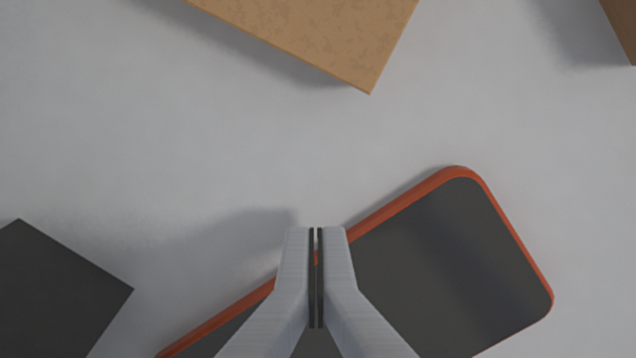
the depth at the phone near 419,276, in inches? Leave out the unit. 6.0
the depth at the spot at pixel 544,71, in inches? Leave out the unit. 5.3
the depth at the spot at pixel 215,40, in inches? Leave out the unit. 5.2
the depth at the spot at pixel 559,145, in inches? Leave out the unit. 5.7
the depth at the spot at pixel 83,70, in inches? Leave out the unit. 5.3
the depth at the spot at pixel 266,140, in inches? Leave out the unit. 5.6
